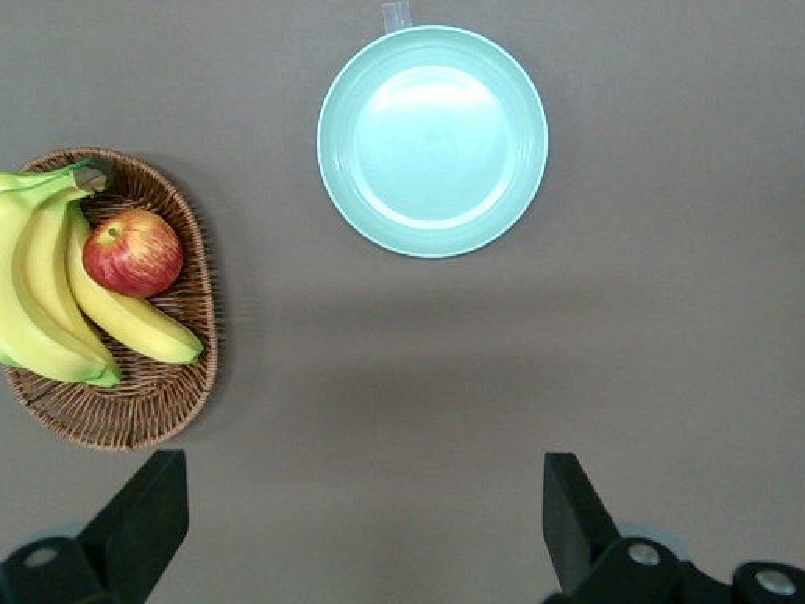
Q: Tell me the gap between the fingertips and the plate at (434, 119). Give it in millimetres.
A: 408 millimeters.
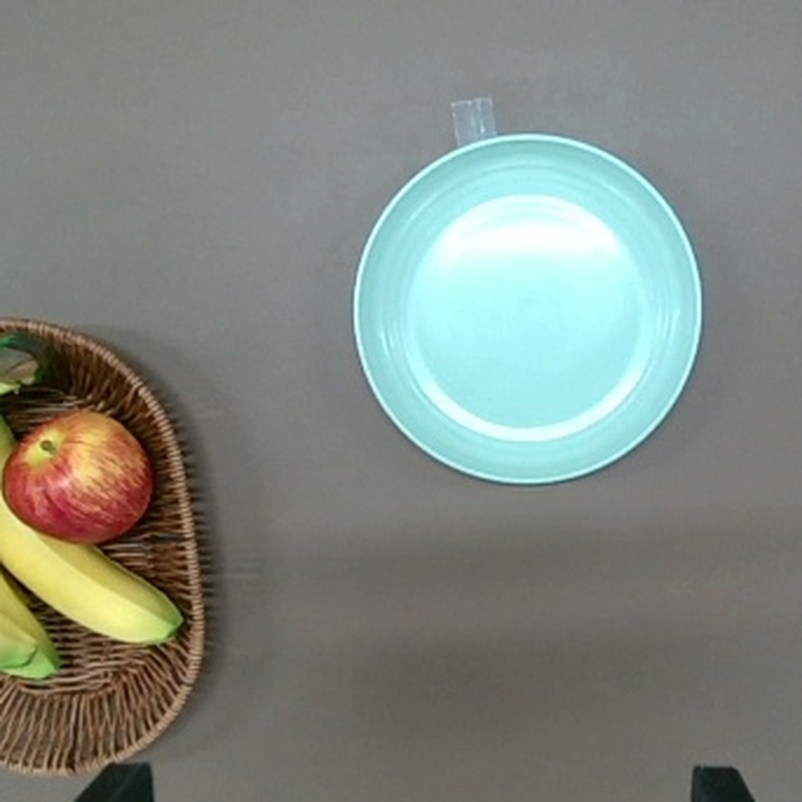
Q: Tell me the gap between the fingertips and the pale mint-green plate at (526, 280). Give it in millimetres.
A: 405 millimeters.
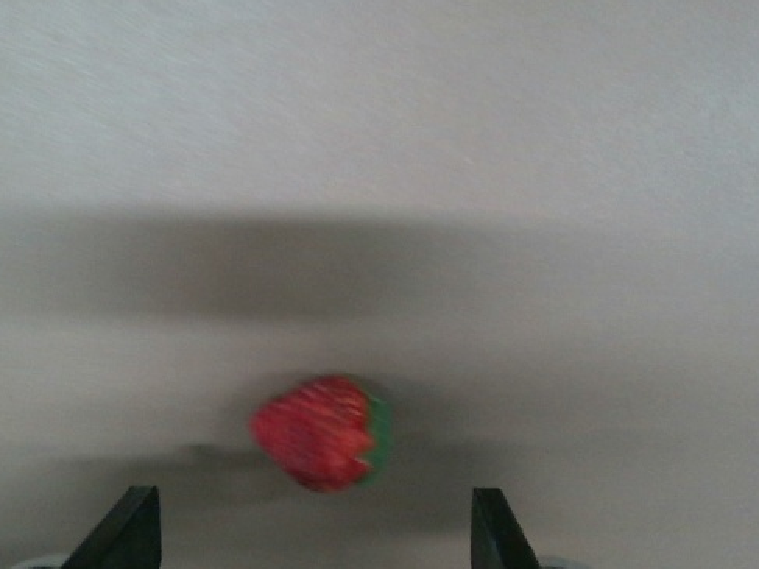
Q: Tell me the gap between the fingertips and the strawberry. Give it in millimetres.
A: 21 millimeters.
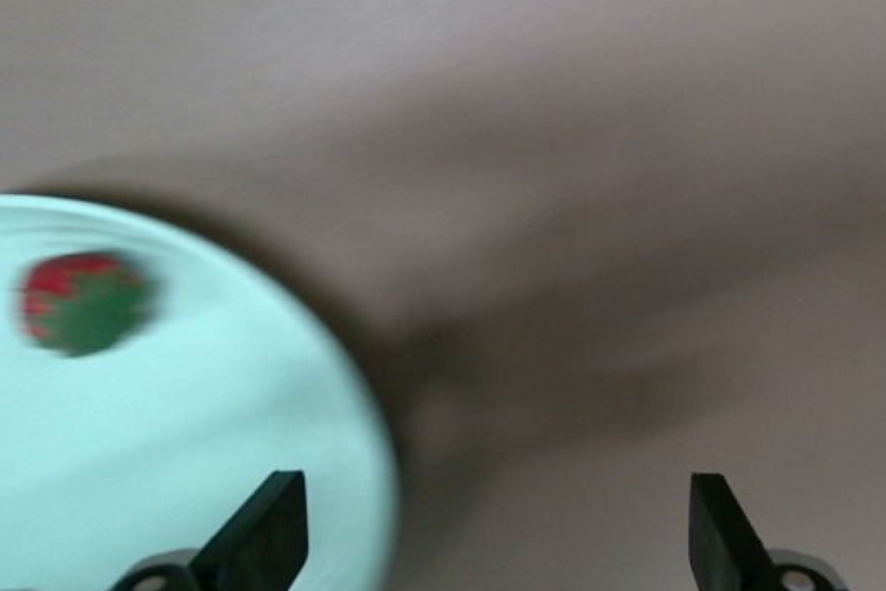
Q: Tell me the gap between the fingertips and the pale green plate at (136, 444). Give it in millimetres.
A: 142 millimeters.
